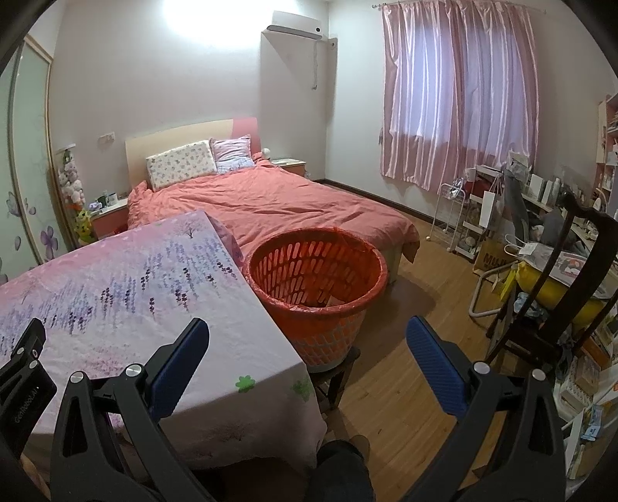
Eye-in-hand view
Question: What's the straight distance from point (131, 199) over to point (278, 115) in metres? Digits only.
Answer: 1.94

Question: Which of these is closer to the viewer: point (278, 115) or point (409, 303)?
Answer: point (409, 303)

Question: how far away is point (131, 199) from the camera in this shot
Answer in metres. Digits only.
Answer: 1.61

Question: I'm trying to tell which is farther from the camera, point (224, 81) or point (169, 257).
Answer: point (224, 81)

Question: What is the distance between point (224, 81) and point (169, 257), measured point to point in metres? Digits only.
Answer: 2.49

